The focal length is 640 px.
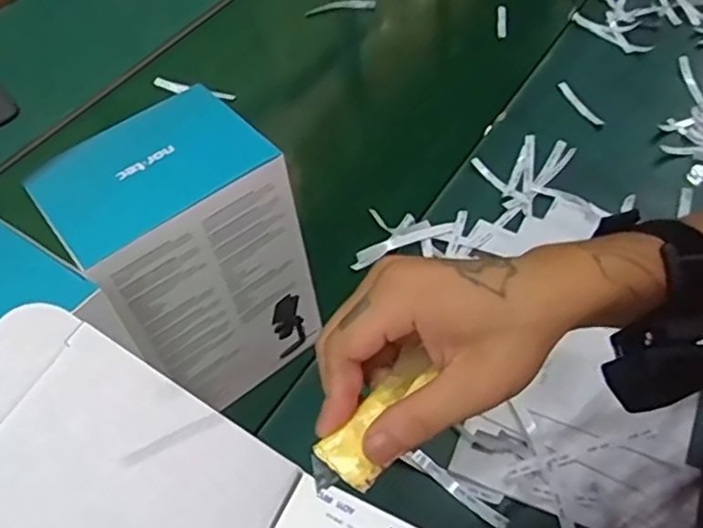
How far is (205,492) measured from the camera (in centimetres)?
26.8

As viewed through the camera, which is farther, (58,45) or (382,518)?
(58,45)

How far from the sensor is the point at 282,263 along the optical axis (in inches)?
20.01

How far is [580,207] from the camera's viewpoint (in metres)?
0.674

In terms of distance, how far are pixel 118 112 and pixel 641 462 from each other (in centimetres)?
104.0

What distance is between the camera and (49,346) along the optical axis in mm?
258

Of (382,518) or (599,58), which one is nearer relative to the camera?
(382,518)

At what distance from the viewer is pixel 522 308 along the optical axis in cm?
28.2

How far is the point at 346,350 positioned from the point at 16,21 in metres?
1.100

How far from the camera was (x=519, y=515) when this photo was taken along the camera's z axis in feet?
1.590

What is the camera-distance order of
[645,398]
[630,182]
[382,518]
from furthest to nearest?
[630,182] > [645,398] > [382,518]

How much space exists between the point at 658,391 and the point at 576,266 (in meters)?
0.078

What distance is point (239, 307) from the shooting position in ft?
1.638

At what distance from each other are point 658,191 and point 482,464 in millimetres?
395

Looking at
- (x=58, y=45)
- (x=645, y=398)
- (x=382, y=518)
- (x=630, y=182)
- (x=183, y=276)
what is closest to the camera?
(x=382, y=518)

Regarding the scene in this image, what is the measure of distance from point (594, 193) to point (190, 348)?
0.509 metres

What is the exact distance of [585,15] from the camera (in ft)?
2.974

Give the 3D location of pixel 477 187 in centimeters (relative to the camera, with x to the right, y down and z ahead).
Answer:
(13.8, -8.3, 70.5)

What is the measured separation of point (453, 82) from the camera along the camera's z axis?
1396 millimetres

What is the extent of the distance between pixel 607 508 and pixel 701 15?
2.343 ft

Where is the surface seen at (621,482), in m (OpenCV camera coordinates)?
(0.207, 0.168, 0.492)

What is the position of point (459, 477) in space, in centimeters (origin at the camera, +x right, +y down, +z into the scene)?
(8.5, 16.9, 50.9)
